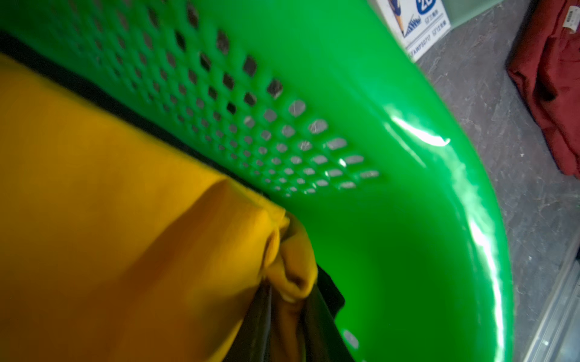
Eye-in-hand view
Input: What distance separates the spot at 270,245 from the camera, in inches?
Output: 3.5 in
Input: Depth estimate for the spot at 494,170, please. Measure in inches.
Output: 9.0 in
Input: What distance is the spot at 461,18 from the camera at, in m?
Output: 0.137 m
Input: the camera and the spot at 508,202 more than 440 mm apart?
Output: Nope
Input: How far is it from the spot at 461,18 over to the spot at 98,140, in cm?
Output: 21.6 cm
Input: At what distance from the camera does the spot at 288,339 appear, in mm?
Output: 77 mm
